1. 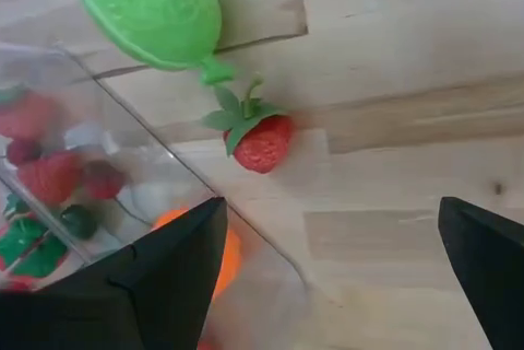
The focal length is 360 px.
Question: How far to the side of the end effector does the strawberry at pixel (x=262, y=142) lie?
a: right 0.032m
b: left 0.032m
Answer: b

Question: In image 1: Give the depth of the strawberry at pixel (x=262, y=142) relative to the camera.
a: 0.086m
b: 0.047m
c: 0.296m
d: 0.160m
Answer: d

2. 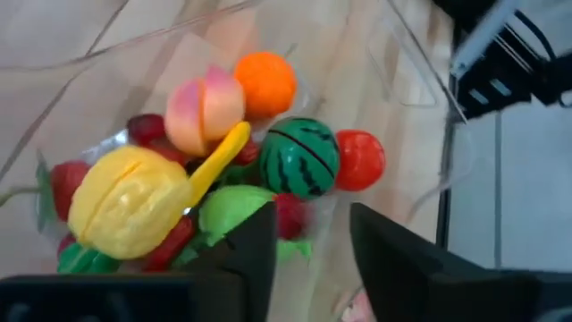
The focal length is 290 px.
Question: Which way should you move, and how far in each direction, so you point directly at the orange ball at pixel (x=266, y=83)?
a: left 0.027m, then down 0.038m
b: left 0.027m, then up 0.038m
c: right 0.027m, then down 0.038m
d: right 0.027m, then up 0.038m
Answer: b

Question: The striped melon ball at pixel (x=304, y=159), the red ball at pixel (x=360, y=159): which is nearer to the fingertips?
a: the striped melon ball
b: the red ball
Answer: a

